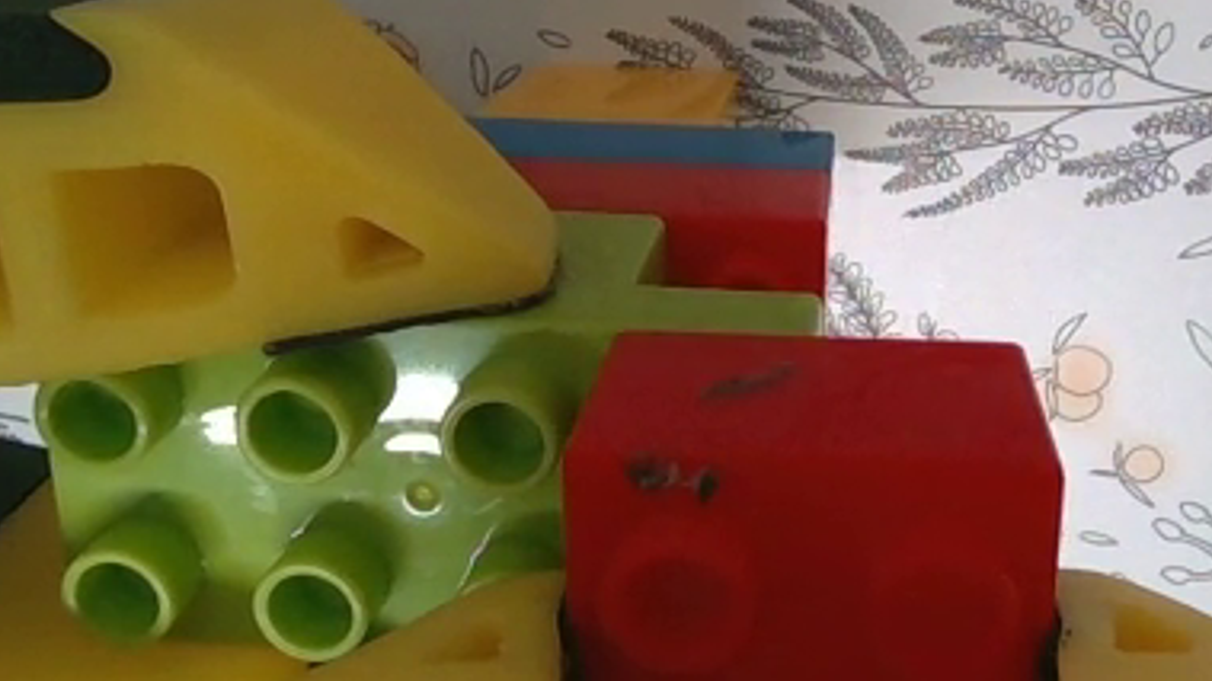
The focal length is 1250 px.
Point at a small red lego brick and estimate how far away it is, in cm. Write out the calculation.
Pixel: (817, 522)
Endpoints: (566, 604), (1052, 619)
Apparent span = sqrt((1052 - 566)**2 + (619 - 604)**2) = 486 px
Actual span ~ 3.0 cm
Distance = focal length * actual span / apparent span = 1250 * 3.0 / 486 = 7.7 cm
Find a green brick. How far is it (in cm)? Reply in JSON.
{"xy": [334, 487], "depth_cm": 10.1}
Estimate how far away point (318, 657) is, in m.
0.100
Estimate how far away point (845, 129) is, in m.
0.199
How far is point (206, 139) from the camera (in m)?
0.086
